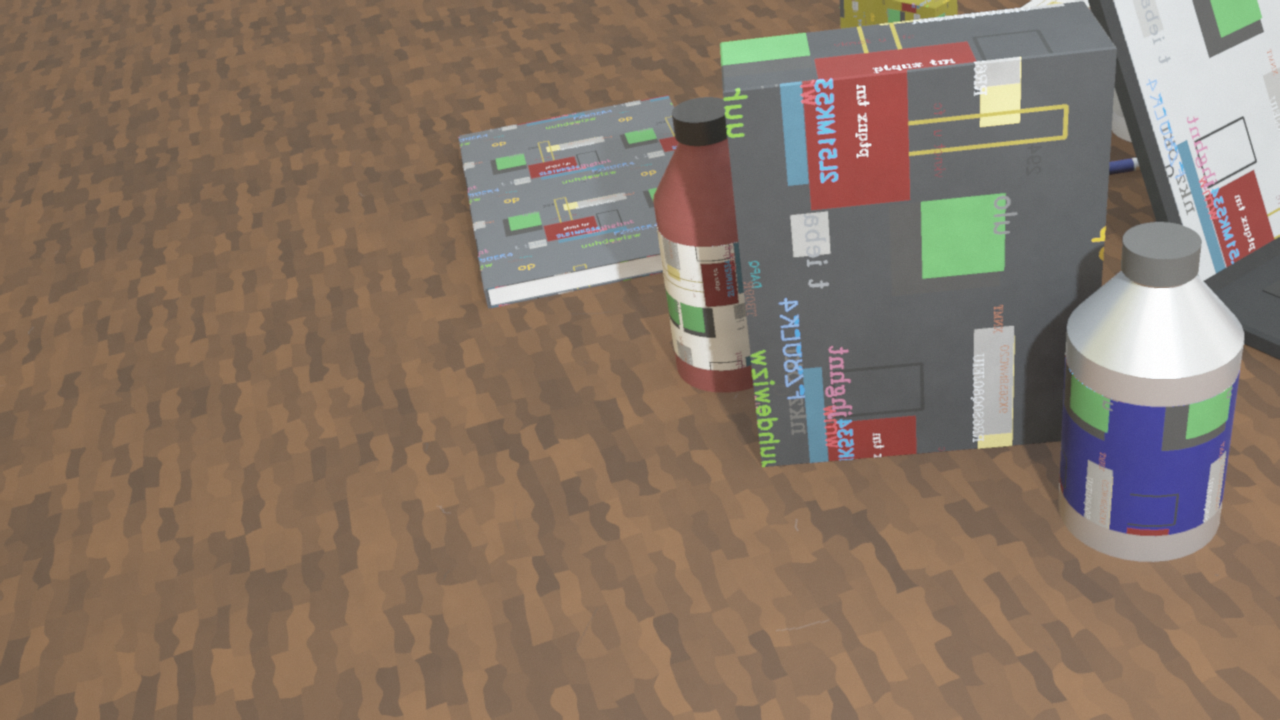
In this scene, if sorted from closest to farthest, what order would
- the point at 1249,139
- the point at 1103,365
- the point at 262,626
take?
1. the point at 1103,365
2. the point at 262,626
3. the point at 1249,139

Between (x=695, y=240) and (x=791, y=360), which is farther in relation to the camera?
(x=695, y=240)

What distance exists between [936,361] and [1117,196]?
29.0cm

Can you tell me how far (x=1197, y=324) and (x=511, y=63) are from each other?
2.523 feet

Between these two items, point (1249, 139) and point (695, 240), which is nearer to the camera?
point (695, 240)

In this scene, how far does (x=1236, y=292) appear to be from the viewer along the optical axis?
29.51 inches

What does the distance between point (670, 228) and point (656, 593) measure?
19.1cm

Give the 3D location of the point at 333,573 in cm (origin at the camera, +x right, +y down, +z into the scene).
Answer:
(-14.9, 10.4, 67.4)

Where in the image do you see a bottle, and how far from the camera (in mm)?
[1149, 403], 562 mm

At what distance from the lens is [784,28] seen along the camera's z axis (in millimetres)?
1186

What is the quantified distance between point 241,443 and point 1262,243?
22.85 inches

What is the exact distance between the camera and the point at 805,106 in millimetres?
587

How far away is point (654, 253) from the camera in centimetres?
86.4

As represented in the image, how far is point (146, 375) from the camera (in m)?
0.851

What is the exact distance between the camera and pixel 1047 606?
1.950ft

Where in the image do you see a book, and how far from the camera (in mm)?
(568, 199), 941 mm

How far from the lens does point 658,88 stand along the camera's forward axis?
3.657 feet

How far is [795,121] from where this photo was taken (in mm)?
591

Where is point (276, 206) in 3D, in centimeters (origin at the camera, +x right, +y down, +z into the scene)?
(-27.0, -11.4, 102.6)
